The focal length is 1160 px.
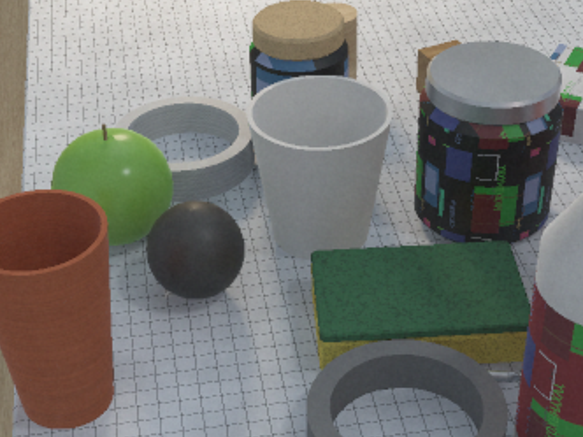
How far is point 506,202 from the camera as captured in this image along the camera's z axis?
68.7cm

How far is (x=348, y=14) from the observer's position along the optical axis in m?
0.84

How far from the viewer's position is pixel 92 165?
0.68m

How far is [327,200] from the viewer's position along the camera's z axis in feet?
2.20

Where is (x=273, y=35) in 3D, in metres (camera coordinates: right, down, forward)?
(-0.011, -0.112, 0.723)

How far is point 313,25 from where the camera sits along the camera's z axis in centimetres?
73.3

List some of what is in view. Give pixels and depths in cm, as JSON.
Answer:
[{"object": "ball", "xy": [195, 250], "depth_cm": 64.2}, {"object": "cup", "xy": [320, 179], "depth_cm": 66.0}]

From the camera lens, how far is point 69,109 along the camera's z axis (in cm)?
85.9

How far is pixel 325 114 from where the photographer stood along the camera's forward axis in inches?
28.40

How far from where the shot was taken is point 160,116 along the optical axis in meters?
0.82
